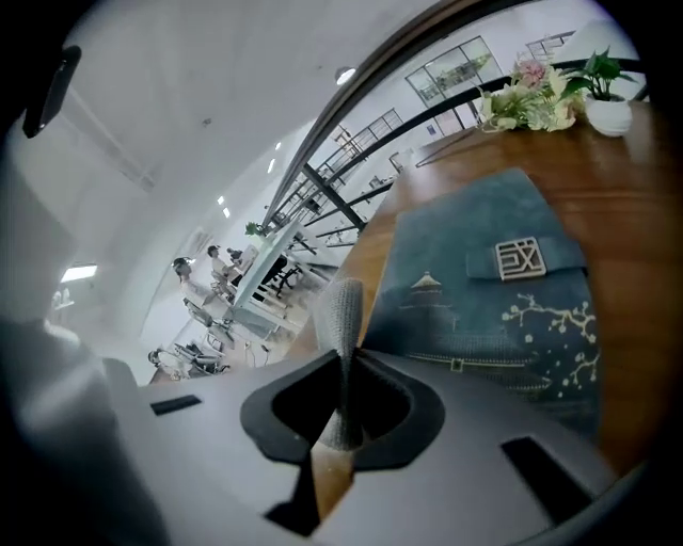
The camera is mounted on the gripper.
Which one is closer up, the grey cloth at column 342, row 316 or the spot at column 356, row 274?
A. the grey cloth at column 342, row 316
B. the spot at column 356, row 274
A. the grey cloth at column 342, row 316
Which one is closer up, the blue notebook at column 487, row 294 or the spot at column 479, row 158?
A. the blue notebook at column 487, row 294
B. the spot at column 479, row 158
A. the blue notebook at column 487, row 294
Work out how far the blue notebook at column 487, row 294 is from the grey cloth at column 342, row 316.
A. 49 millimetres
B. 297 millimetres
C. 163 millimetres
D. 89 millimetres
D. 89 millimetres
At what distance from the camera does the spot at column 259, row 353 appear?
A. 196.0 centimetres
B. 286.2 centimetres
A. 196.0 centimetres
